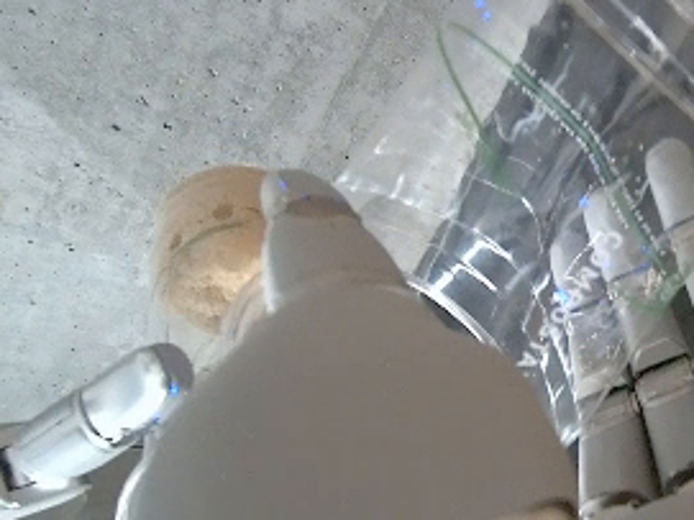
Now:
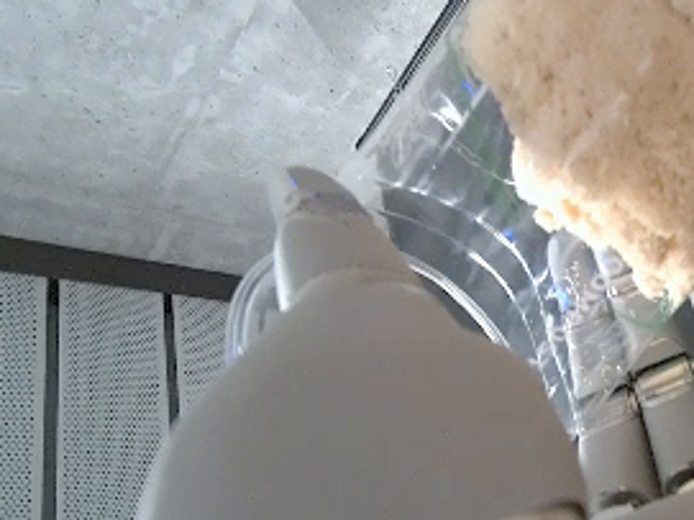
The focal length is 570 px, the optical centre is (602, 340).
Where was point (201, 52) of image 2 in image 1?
hidden
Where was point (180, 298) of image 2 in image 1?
out of view
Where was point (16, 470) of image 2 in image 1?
out of view
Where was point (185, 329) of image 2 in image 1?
out of view
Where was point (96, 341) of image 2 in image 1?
out of view
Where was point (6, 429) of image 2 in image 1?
out of view
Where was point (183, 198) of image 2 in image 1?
hidden
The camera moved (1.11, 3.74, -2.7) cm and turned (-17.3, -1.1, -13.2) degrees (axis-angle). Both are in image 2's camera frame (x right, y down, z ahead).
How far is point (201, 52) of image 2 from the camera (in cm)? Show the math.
Match in image 1: hidden, so can't triangulate
Depth by eye ~ 101.1 cm
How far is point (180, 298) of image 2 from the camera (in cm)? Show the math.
Match in image 1: out of view, so can't triangulate
Depth by eye ~ 136.6 cm
